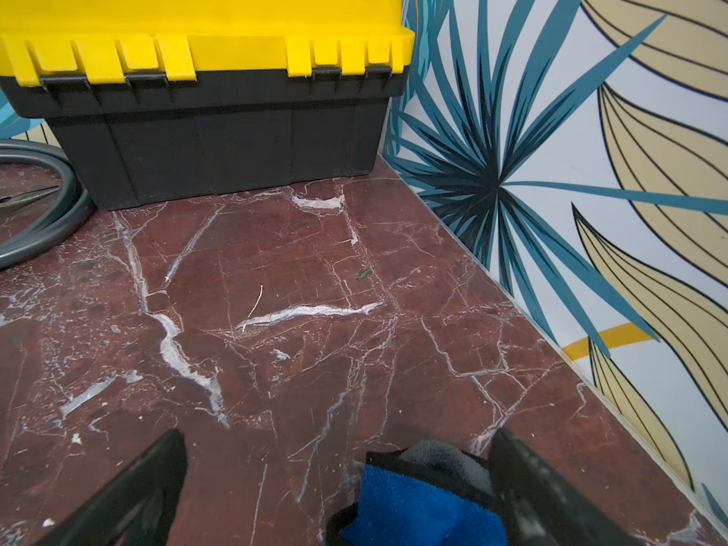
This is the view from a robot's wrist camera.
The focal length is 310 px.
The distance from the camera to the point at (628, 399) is 307 mm.
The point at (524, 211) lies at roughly 349 mm from the camera.
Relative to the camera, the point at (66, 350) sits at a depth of 211 mm.
